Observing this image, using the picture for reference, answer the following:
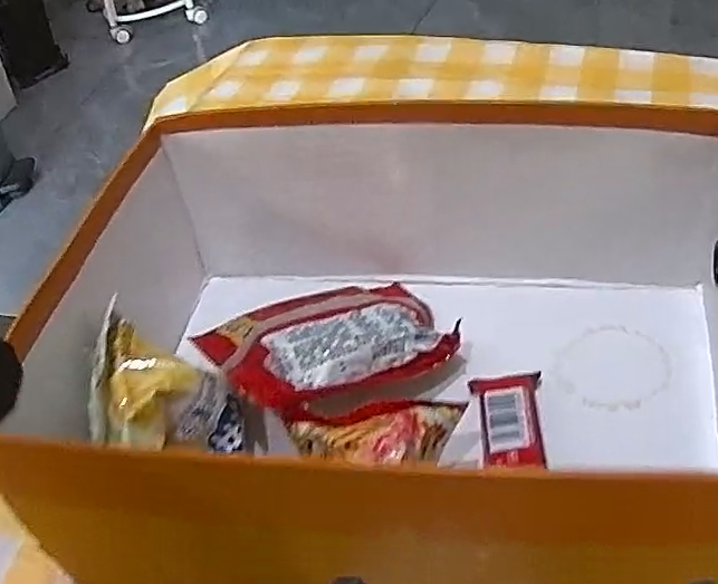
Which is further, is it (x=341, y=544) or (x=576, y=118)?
(x=576, y=118)

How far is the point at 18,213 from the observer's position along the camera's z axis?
141.7 centimetres

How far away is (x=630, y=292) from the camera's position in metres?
0.438

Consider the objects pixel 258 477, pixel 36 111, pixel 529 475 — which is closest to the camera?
pixel 529 475

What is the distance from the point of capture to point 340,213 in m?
0.450

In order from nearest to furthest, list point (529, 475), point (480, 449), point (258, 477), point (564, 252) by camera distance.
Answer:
point (529, 475) → point (258, 477) → point (480, 449) → point (564, 252)

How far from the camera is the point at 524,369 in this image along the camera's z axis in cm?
41.1

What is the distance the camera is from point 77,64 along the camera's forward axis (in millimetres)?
1876

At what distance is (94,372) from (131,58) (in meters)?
1.655

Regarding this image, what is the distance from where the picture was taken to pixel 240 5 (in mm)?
1987

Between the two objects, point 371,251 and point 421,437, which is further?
point 371,251

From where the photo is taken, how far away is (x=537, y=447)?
0.353m

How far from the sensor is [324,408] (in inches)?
14.57

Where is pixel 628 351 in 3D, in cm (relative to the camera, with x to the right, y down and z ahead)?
(13.5, 2.9, 40.8)

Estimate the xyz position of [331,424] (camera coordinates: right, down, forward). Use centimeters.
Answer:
(-1.2, 5.5, 34.8)

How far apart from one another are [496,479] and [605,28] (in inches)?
62.63

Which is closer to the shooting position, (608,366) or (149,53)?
(608,366)

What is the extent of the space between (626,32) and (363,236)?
4.484ft

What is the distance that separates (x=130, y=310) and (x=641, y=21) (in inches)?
60.26

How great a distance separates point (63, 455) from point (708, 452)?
10.81 inches

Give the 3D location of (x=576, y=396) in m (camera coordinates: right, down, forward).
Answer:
(0.104, 0.050, 0.392)

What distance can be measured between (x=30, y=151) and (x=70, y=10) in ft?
2.548

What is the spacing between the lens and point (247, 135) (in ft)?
1.401
